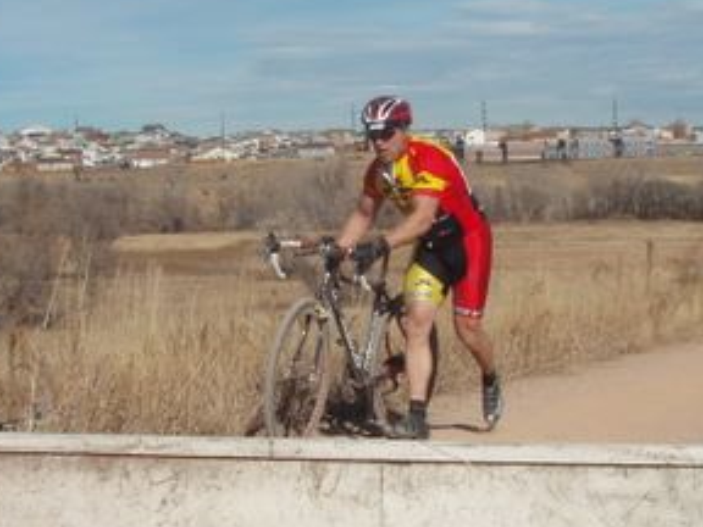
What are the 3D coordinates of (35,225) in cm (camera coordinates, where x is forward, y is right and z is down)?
(2791, -679, -81)

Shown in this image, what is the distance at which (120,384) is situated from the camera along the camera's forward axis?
8.31 m

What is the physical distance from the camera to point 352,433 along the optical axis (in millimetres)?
8019

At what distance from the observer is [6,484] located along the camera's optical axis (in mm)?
5994

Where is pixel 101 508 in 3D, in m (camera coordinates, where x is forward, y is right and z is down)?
(5.89, -1.13, 1.11)

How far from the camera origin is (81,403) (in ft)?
26.8

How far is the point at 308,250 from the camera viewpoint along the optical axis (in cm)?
769

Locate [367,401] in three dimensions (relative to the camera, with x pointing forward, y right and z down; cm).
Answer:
(796, 10, 84)

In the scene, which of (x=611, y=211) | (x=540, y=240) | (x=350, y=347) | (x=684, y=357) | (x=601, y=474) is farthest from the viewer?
(x=611, y=211)

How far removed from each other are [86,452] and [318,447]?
108 centimetres

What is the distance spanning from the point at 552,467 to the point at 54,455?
2261mm

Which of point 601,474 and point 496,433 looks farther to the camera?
point 496,433

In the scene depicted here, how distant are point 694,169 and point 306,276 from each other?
48483 mm

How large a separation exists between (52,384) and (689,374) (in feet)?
18.3

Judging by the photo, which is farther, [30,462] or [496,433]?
[496,433]

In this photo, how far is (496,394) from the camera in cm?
854

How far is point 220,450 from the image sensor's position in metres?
5.82

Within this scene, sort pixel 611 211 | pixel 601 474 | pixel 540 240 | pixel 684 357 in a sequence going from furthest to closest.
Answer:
pixel 611 211, pixel 540 240, pixel 684 357, pixel 601 474

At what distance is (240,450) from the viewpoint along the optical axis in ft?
19.0

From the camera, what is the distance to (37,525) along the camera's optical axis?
5.92 meters

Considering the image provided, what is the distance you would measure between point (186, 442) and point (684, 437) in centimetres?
393

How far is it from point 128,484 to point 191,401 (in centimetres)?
248
